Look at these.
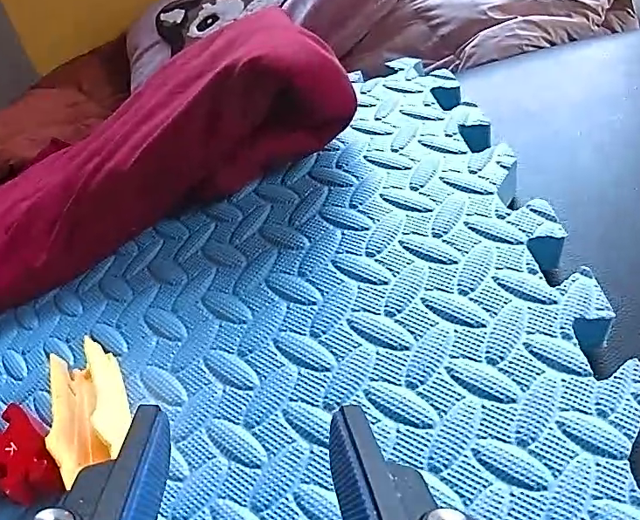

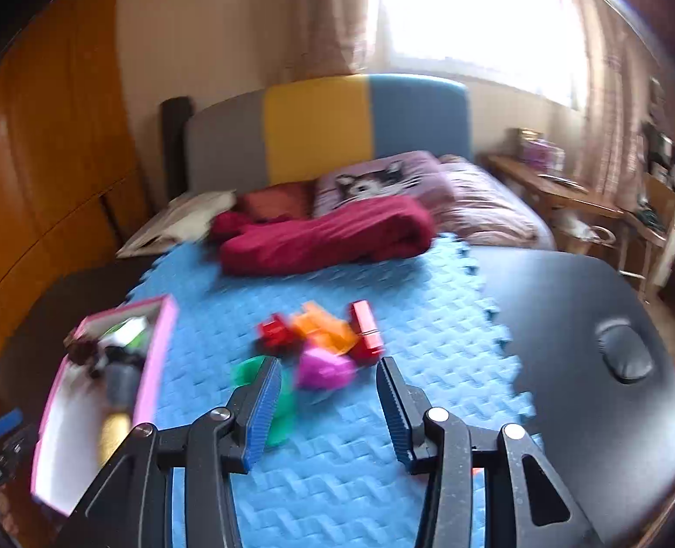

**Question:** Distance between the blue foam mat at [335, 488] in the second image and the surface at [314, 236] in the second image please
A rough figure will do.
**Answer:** 31 centimeters

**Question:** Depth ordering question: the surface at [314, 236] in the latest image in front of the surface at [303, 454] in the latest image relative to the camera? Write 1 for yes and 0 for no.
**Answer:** 0

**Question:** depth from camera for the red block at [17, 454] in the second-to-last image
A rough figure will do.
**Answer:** 20 centimeters

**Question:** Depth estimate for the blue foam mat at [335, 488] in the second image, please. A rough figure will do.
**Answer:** 15 centimeters

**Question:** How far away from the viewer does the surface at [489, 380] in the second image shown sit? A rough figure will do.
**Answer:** 21 centimeters

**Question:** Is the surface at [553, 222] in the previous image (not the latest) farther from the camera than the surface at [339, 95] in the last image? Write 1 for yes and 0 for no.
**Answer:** 0

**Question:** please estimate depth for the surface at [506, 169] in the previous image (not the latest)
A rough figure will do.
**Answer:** 26 centimeters

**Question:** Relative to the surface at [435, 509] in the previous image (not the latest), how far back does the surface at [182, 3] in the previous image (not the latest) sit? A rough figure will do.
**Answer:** 57 centimeters

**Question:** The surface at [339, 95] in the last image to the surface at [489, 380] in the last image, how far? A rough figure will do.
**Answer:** 94 centimeters

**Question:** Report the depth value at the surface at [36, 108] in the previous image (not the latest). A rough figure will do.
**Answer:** 58 centimeters

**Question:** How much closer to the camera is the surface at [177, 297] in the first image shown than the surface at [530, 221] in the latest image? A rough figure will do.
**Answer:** 22 centimeters

